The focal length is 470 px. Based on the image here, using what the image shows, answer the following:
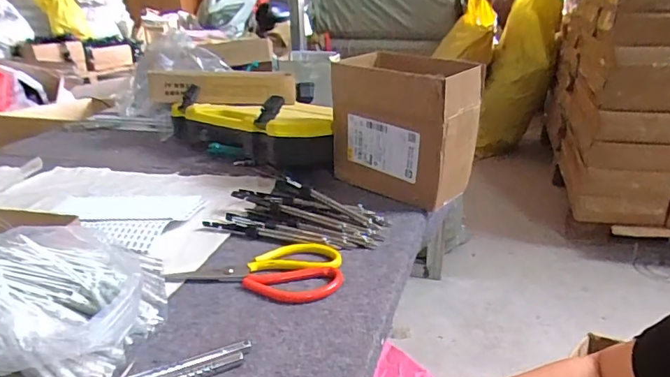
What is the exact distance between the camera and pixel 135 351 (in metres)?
0.425

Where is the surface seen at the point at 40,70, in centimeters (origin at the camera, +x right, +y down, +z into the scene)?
(-135.2, -54.1, 218.8)

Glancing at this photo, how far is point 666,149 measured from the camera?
1.515m

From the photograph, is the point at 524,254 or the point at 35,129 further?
the point at 524,254

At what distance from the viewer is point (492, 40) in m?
2.588

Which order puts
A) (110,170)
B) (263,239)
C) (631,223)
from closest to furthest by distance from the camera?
(263,239) → (110,170) → (631,223)

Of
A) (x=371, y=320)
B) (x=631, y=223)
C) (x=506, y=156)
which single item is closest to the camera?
(x=371, y=320)

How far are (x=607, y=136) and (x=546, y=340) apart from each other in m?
0.682

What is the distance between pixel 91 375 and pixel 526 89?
267.1 cm

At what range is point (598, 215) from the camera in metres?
1.690

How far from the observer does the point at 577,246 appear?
1.762 m

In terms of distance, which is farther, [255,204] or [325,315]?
[255,204]

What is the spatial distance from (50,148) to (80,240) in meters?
0.670

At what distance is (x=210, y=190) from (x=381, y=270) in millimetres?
346

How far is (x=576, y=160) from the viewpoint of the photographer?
2.188m

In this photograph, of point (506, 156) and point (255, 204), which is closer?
point (255, 204)

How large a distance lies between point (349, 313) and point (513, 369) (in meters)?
0.948

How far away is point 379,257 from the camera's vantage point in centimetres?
57.1

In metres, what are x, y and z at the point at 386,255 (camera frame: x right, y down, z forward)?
(0.063, 0.082, 0.572)

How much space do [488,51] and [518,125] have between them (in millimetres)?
448

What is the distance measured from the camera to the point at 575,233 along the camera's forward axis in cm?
183.0

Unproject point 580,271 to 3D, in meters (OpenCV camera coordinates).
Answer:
(0.831, 0.281, 1.605)

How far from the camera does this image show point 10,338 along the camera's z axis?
0.370 m
